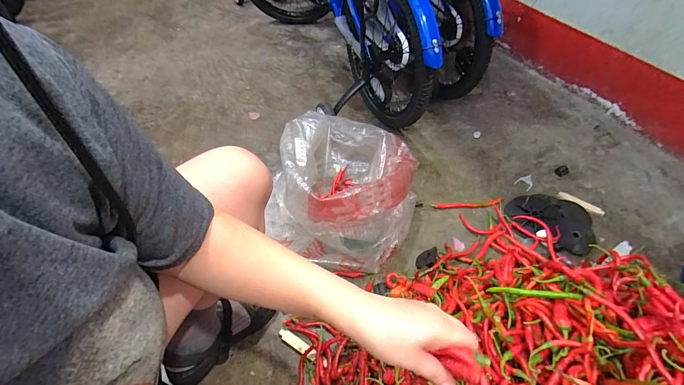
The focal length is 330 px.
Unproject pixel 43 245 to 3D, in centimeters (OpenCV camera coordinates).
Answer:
(-12.9, 2.3, 14.3)

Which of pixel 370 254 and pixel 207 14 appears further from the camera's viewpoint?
pixel 207 14

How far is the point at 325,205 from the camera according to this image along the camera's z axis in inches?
25.12

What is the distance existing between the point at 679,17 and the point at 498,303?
1034 millimetres

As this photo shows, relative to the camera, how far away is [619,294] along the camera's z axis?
0.604 meters

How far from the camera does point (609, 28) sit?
110.1 centimetres

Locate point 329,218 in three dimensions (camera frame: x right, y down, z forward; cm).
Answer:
(-2.5, 5.2, 66.3)

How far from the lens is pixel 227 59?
4.519ft

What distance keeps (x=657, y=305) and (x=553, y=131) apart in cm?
75.4

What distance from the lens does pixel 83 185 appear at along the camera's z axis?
6.57 inches

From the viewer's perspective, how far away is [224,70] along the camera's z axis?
1.333 metres

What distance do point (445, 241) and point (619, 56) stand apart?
910 millimetres

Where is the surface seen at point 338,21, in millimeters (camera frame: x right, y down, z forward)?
(-12, -560, 1085)

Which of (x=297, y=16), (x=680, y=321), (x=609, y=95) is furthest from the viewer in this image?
(x=297, y=16)

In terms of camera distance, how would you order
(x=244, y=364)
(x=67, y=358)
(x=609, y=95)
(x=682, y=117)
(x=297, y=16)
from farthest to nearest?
(x=297, y=16)
(x=609, y=95)
(x=682, y=117)
(x=244, y=364)
(x=67, y=358)

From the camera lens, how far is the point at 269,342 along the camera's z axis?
685mm

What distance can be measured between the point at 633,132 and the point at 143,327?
4.757 feet

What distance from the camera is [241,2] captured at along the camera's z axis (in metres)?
1.620

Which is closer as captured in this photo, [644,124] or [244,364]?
[244,364]

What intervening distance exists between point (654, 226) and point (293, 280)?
3.384 ft

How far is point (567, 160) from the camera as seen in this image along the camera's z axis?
102.5 centimetres

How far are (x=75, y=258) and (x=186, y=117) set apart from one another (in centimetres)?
110.7

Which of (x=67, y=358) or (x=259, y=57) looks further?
(x=259, y=57)
